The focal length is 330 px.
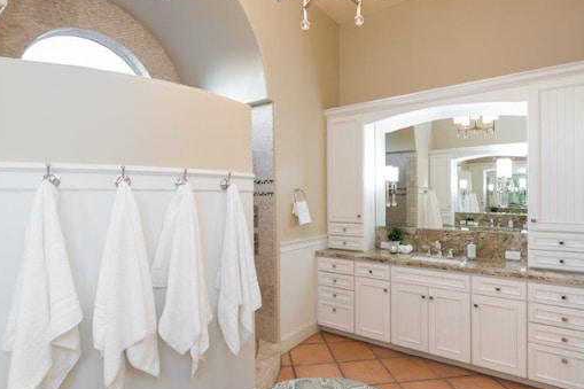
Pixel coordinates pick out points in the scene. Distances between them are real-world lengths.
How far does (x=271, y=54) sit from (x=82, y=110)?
2.05 meters

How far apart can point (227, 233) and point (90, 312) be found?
2.61 feet

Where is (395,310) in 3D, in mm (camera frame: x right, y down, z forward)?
(1031, 1155, 3210)

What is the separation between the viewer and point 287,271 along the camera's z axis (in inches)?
132

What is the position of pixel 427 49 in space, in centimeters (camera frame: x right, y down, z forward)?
(151, -161, 363)

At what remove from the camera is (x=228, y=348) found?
6.96 feet

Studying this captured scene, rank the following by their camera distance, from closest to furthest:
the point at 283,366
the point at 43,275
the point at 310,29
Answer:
1. the point at 43,275
2. the point at 283,366
3. the point at 310,29

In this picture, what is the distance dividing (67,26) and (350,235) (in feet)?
11.0

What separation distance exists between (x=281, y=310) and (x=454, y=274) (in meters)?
1.68

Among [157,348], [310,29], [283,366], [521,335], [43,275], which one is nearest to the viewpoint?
[43,275]

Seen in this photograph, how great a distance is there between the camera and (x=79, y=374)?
5.21 ft

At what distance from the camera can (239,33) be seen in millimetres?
3086

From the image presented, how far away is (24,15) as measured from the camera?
261 centimetres

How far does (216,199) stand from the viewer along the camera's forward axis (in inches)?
83.4

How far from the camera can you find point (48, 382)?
4.80 feet

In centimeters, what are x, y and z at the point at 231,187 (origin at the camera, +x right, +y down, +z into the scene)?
(-39, -4, 211)

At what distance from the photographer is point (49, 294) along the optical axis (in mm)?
1395

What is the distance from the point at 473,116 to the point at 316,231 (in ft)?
6.95

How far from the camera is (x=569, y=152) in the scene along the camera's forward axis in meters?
2.54

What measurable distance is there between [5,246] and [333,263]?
2834 mm

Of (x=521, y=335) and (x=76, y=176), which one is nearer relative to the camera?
(x=76, y=176)

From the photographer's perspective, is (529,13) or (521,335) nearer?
(521,335)

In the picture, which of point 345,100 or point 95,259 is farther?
point 345,100
